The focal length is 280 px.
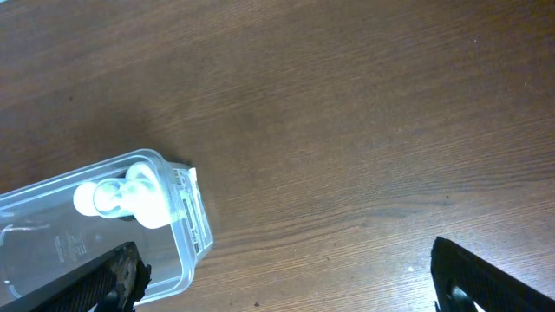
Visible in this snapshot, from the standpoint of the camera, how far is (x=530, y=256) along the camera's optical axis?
302mm

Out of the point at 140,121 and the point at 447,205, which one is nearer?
the point at 447,205

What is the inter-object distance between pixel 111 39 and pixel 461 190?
1.563 feet

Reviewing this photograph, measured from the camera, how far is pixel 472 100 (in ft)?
1.044

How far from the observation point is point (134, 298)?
0.087 meters

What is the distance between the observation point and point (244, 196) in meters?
0.343

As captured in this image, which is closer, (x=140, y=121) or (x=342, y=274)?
(x=342, y=274)

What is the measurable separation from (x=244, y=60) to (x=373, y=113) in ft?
0.557

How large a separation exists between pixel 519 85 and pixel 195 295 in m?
0.450

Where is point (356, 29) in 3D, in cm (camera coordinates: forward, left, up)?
(33.8, -9.9, 15.2)

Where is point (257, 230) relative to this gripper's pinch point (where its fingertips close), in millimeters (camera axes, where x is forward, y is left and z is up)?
(244, 20, -56)

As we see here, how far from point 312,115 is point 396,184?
12.6 cm

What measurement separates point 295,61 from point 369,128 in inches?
4.79

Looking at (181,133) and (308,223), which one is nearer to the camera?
(308,223)

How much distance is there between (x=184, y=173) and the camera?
0.312 meters

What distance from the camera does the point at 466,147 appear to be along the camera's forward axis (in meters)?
0.316

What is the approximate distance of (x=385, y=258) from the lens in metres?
0.320

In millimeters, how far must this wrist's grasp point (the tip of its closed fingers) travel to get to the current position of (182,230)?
190

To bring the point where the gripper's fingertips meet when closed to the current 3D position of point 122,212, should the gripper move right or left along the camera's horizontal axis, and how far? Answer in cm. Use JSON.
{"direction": "left", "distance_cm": 13.5}

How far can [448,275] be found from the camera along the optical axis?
78 millimetres

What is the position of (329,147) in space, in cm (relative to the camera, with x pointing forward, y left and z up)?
(33.4, -6.4, 0.9)

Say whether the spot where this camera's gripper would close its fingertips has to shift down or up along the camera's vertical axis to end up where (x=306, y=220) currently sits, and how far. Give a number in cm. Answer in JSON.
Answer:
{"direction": "down", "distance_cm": 4.3}

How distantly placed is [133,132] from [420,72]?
1.186ft

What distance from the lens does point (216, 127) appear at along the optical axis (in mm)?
351

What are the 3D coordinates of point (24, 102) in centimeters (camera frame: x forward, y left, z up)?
(38.5, 34.6, 7.2)
